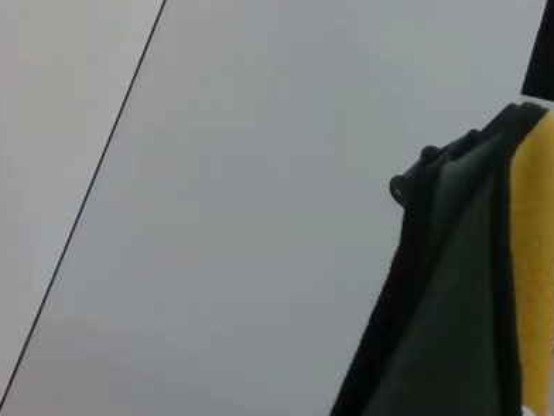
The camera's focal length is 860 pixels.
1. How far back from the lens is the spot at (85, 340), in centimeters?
About 77.9 centimeters
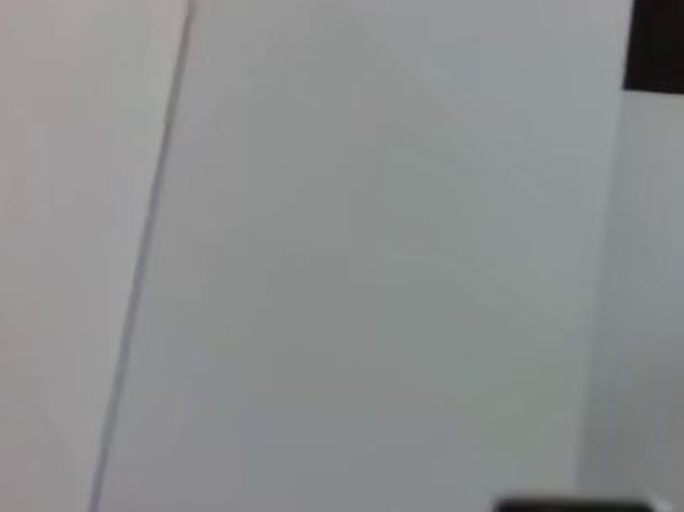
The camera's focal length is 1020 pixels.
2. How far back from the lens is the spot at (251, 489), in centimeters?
About 78.9 centimeters
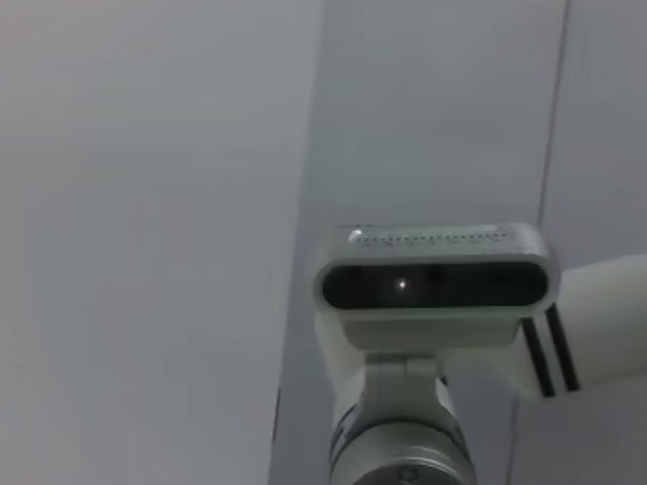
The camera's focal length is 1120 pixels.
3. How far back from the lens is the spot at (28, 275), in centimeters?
About 80.5 centimeters
